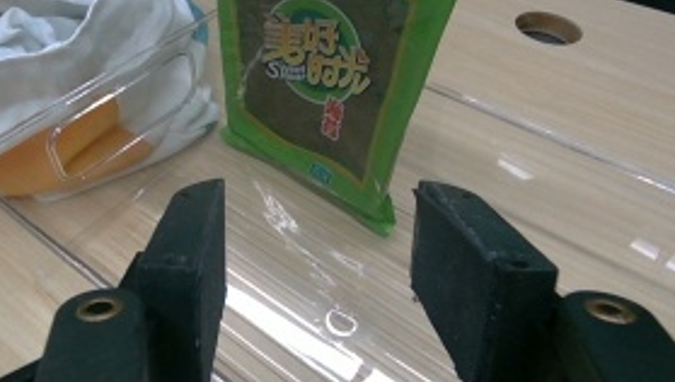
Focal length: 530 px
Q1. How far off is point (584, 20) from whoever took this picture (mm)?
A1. ~438 millimetres.

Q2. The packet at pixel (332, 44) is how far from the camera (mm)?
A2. ~218 millimetres.

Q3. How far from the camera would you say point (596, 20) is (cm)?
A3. ~44.0 centimetres.

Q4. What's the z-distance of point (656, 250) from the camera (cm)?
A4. ~28.5 centimetres.

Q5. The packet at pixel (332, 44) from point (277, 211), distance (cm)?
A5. ~9.6 centimetres.

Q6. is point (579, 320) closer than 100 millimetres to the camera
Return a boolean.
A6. True

